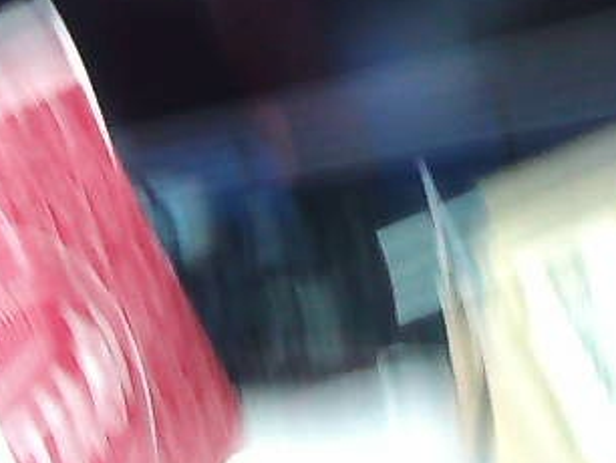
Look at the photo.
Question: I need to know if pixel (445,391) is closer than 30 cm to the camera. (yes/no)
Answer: no

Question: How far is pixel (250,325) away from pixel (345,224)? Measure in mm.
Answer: It's about 94 mm.

